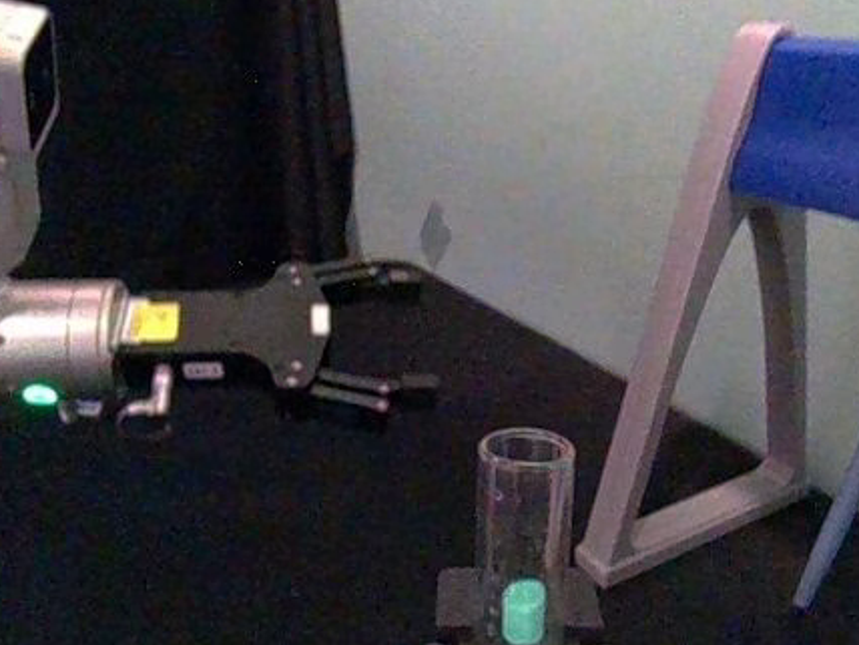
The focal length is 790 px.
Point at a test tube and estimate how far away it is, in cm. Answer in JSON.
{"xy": [512, 633], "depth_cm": 14.0}
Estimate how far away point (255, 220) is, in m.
1.002
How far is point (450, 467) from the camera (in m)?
0.513
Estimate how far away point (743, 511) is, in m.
0.451
